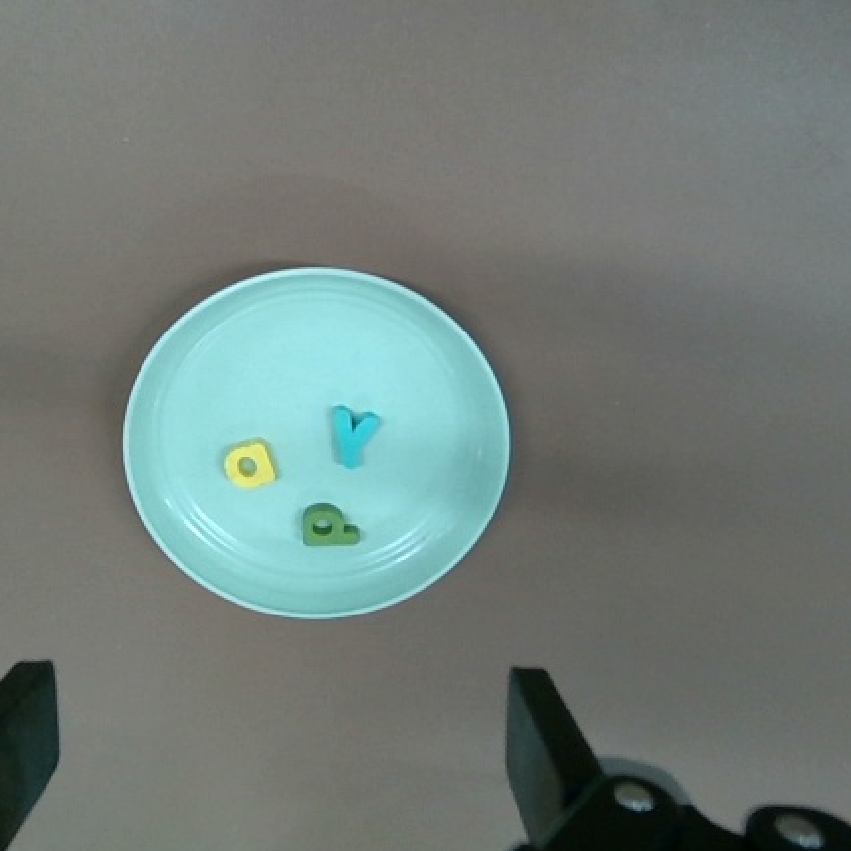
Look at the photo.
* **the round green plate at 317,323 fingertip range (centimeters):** 24.4
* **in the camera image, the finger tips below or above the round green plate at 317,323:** below
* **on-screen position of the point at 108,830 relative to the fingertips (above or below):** below
